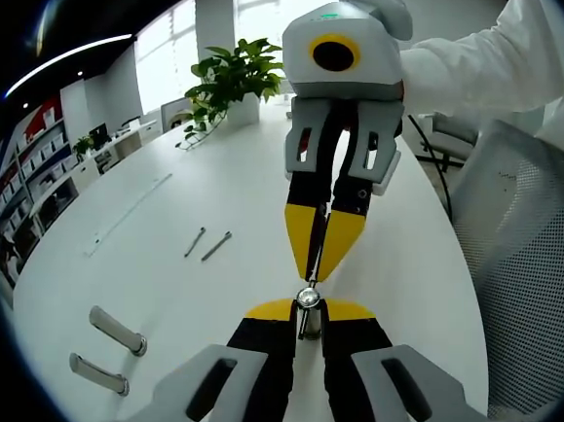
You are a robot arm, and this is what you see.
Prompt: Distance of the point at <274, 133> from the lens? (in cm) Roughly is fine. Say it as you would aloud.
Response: sixty centimetres

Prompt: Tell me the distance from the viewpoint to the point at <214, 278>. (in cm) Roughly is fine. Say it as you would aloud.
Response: twenty centimetres

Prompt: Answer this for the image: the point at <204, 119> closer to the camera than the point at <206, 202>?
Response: no

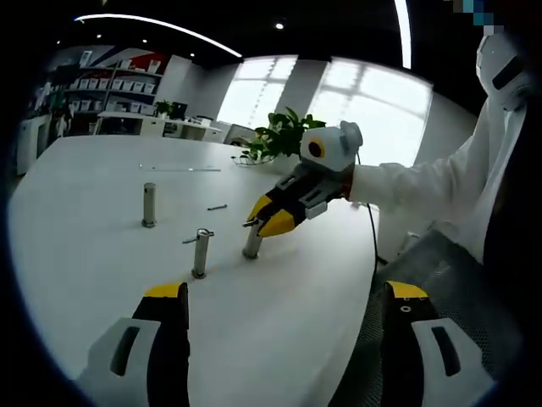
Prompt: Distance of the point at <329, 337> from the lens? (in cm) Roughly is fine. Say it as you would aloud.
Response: seventeen centimetres

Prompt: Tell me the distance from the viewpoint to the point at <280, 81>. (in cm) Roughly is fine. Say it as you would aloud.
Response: two hundred ninety centimetres

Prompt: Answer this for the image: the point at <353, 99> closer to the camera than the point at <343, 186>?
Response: no

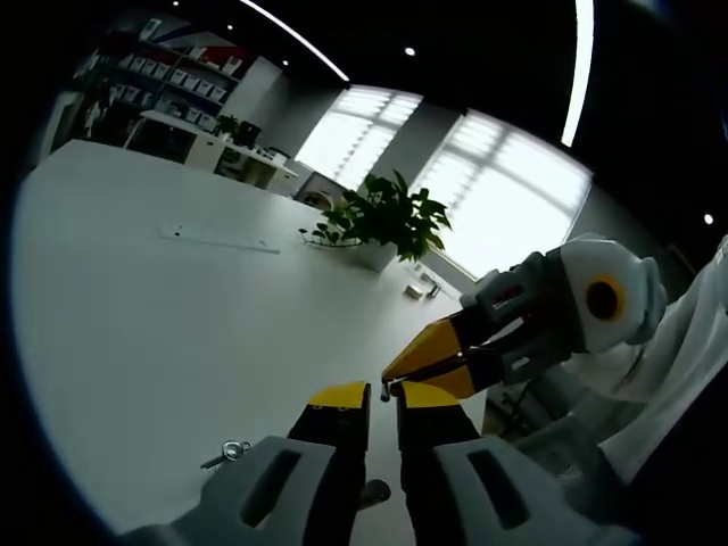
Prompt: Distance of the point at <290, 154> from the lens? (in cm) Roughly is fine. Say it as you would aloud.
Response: three hundred ninety-eight centimetres

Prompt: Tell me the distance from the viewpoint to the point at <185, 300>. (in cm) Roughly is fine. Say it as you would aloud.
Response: twenty-three centimetres

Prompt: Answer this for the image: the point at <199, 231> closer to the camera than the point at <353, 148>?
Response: yes

